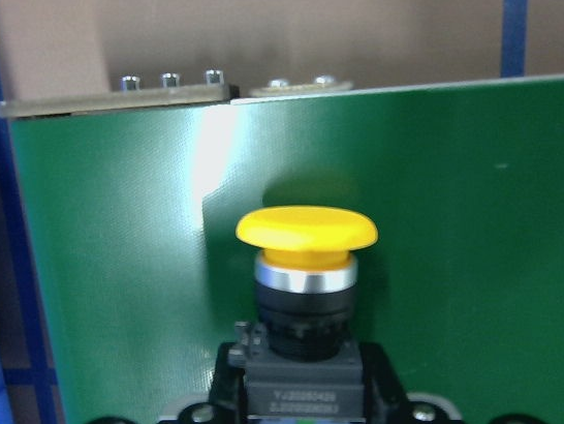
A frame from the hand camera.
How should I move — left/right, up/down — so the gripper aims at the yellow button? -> I'd say 0.4 cm to the left and 4.9 cm up.
